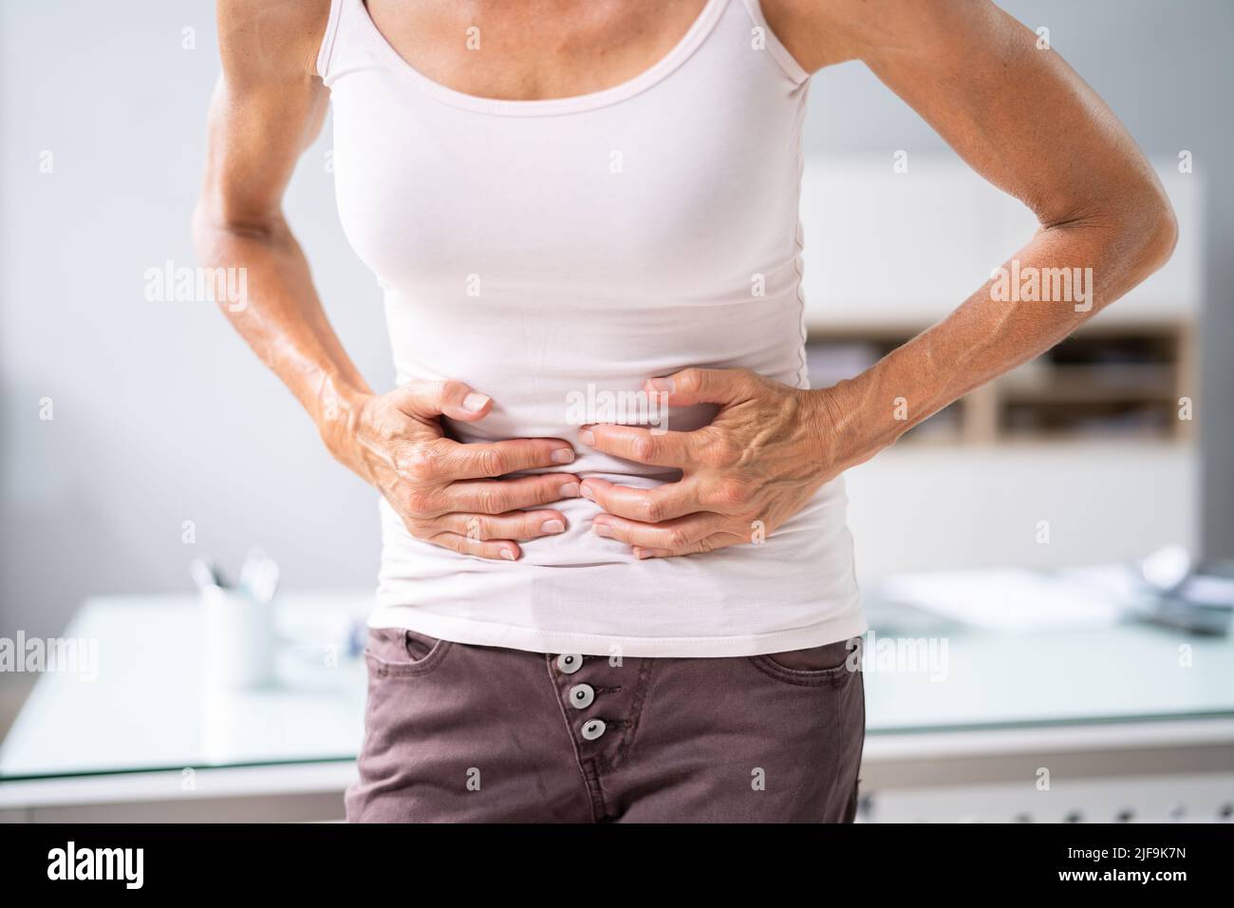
[request] Which is more close to camera, the pen holder cup or the brown jeans?
[reply] the brown jeans
[request] How far does the pen holder cup extend at its longest?
[reply] approximately 0.10 m
[request] I'm curious how wide the pen holder cup is.
[reply] approximately 0.07 m
[request] Can you measure the pen holder cup near <235, 640> to the brown jeans near <606, 734>?
[reply] approximately 0.70 m
